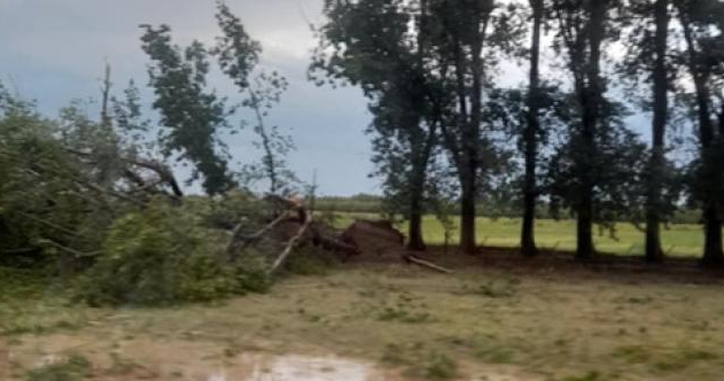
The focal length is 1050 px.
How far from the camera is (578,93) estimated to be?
20047 mm

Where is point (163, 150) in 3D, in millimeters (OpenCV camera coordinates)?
(-3788, -757, 20061)

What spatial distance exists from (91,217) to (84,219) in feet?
0.63

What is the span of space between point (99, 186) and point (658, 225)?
10.7m

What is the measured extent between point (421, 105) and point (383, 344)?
11.1 meters

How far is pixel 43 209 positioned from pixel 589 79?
10.6 metres

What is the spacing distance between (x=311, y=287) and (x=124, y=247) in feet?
11.2

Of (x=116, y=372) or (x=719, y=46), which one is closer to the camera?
(x=116, y=372)

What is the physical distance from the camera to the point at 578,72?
20254 mm

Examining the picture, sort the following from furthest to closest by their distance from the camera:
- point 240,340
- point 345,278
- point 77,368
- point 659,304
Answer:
1. point 345,278
2. point 659,304
3. point 240,340
4. point 77,368

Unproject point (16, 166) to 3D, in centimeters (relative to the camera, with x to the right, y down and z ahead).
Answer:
(-472, -32, 1444)

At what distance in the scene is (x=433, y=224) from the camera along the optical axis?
21.5m

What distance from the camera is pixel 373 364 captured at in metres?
9.07

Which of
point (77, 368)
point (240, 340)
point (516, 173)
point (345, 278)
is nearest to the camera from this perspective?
point (77, 368)

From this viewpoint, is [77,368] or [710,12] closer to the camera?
[77,368]

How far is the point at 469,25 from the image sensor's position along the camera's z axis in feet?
66.4

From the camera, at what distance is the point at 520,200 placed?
20671 mm

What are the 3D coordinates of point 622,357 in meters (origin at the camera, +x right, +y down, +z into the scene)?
(2.32, 1.49, 9.29)

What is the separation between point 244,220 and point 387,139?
17.9 feet

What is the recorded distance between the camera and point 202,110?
20.8 metres

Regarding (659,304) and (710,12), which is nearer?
(659,304)

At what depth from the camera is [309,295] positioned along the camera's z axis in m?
14.3

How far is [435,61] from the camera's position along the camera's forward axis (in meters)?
20.8
